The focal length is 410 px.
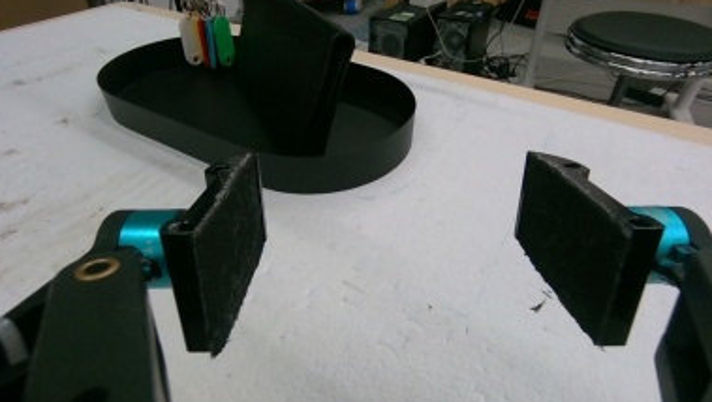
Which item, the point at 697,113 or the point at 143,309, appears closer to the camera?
the point at 143,309

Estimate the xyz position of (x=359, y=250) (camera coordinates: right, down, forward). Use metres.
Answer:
(0.002, 0.028, 0.234)

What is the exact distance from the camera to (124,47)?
0.491 meters

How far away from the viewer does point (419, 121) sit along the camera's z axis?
13.74 inches

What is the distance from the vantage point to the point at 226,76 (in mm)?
423

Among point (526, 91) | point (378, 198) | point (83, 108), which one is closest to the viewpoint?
point (378, 198)

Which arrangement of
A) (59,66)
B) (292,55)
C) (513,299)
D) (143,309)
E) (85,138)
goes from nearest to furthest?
(143,309) → (513,299) → (292,55) → (85,138) → (59,66)

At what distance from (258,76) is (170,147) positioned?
0.098m

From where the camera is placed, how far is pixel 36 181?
0.286m

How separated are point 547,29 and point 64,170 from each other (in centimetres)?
172.3

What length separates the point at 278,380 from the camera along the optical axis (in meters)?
0.175

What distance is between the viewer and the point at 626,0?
1429mm

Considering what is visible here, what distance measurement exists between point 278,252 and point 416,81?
25.8cm

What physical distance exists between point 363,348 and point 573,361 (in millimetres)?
95

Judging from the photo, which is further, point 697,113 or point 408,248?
point 697,113

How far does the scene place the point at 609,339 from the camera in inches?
3.19

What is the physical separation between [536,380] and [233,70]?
0.383 meters

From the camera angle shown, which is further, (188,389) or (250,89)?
(250,89)

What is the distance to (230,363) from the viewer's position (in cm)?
18.1

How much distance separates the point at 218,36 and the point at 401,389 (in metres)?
0.363

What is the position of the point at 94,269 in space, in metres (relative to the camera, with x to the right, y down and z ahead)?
(-0.045, 0.012, 0.071)

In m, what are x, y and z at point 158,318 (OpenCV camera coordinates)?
(-0.097, 0.058, 0.200)

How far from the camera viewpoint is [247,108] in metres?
0.370
